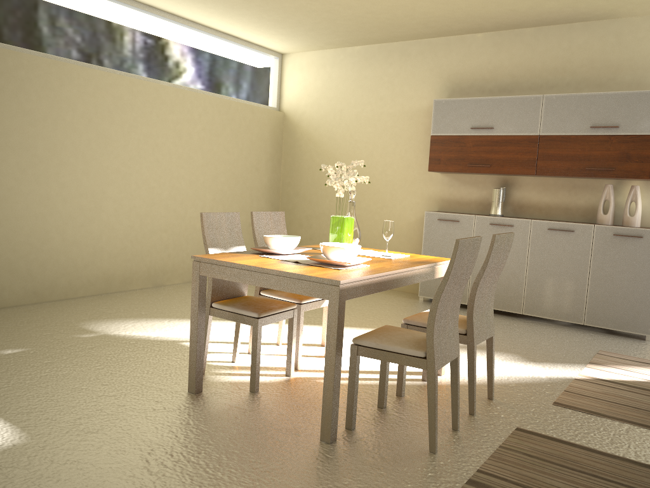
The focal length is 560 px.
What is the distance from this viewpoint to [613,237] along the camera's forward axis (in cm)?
523

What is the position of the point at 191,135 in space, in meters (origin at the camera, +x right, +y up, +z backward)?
(-1.53, 1.24, -6.44)

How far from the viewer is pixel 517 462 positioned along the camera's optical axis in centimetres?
261

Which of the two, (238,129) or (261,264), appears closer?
(261,264)

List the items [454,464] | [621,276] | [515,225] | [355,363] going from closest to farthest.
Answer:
[454,464], [355,363], [621,276], [515,225]

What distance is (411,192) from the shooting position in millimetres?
6741

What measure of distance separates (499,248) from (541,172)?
2.79 m

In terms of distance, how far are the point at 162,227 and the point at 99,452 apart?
4.01 m

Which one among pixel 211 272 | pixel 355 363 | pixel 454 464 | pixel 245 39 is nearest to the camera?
pixel 454 464

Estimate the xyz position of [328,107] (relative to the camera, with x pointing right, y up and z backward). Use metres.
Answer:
(0.05, 1.78, -7.35)

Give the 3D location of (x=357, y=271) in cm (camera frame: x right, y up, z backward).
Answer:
(17, -14, -294)

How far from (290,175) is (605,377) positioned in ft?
16.1

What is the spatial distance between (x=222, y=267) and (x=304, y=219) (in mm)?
4661

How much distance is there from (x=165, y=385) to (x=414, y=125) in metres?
4.50

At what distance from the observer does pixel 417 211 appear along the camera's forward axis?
671cm

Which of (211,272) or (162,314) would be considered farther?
(162,314)

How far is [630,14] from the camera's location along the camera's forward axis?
5.30m

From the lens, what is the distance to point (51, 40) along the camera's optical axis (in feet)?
16.8

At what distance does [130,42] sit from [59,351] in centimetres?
343

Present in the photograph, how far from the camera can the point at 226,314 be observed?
3385 millimetres

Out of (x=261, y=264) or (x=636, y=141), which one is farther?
(x=636, y=141)

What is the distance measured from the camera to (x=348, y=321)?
5201 millimetres

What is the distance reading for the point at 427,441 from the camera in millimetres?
2779
